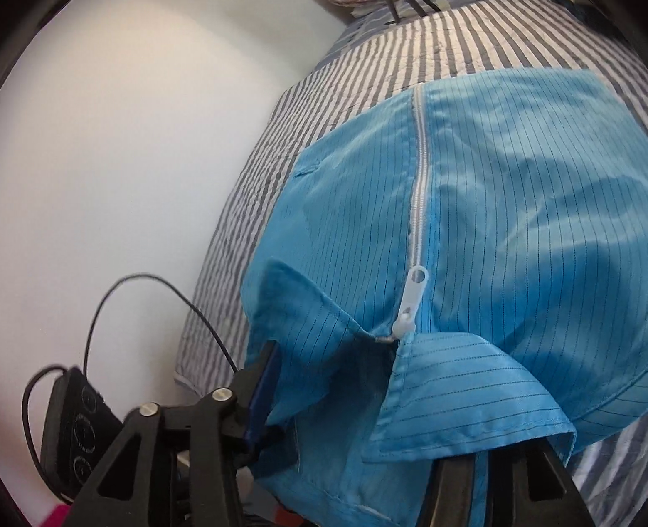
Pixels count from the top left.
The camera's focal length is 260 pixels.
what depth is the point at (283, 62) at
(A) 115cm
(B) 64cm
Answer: (B)
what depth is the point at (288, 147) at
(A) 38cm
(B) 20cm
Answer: (A)
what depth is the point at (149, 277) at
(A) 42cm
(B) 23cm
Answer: (A)
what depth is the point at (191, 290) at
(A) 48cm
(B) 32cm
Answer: (A)
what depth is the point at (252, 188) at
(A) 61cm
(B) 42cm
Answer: (B)
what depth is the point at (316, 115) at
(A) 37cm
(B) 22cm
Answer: (A)
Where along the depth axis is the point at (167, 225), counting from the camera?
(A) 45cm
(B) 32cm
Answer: (A)
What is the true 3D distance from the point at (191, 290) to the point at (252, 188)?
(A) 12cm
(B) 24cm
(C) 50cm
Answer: (B)
